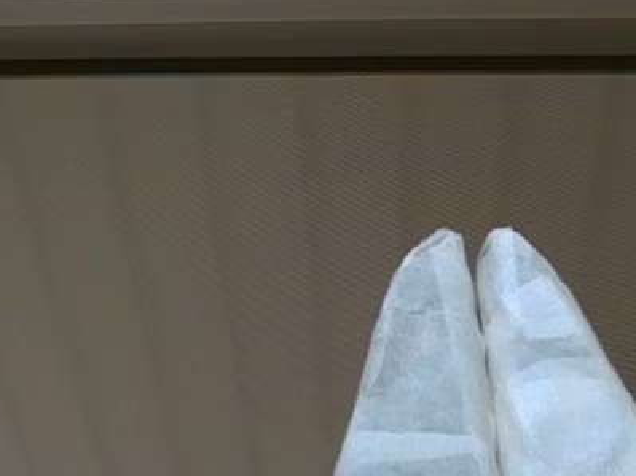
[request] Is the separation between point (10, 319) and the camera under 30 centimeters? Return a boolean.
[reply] false
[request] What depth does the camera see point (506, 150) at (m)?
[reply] 0.47 meters
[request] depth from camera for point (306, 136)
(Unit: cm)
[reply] 47 centimeters
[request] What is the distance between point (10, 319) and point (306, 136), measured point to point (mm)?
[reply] 196 millimeters
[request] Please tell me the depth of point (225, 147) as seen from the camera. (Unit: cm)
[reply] 48 centimeters
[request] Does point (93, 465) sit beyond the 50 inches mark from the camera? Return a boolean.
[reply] false
